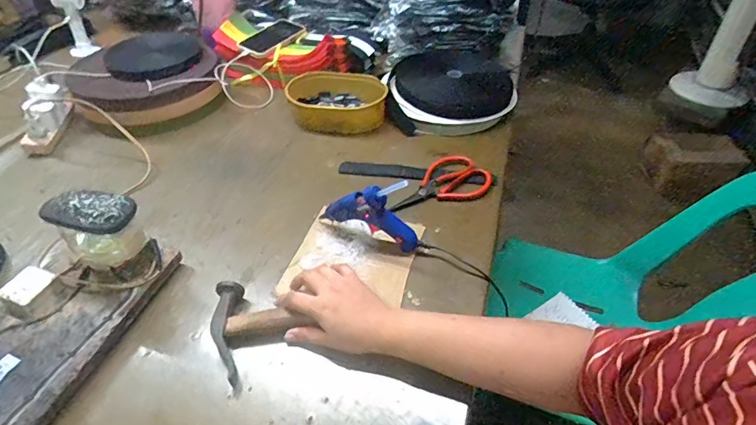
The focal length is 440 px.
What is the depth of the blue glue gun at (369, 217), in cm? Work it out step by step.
Opposite edges: (321, 216), (419, 245)
Actual span ≈ 13.5 cm
Apparent span = √((419 - 321)² + (245 - 216)²) = 102 px
Depth = focal length × actual span / apparent span = 440 × 13.5 / 102 = 58.2 cm
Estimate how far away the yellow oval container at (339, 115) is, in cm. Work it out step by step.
Opposite edges: (285, 97), (385, 105)
Actual span ≈ 19.1 cm
Apparent span = √((385 - 285)² + (105 - 97)²) = 100 px
Depth = focal length × actual span / apparent span = 440 × 19.1 / 100 = 84.0 cm
